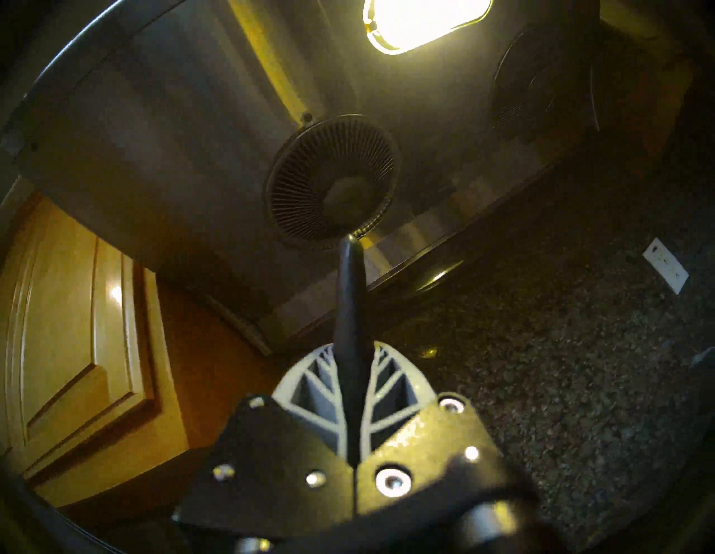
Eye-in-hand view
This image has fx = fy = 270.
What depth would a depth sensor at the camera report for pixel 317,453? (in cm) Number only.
6.0
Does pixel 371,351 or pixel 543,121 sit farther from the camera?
pixel 543,121
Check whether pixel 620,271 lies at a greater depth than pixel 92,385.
Yes.
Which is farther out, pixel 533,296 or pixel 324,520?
pixel 533,296
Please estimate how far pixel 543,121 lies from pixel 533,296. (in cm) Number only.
34.0
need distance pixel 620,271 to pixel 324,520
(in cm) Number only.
64.2
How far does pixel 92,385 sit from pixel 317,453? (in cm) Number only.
35.8
